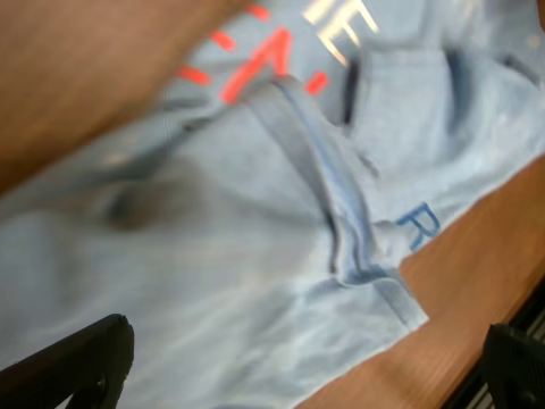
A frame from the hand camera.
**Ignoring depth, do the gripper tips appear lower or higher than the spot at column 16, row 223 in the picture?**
The gripper tips are lower in the picture.

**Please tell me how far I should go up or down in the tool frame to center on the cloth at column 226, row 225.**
Move 2.2 centimeters down.

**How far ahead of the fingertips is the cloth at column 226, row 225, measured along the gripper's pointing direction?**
Roughly 9.8 centimeters ahead of the tips.

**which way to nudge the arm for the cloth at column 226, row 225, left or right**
Left, no doubt.

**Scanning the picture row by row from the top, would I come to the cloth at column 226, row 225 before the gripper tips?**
Yes.

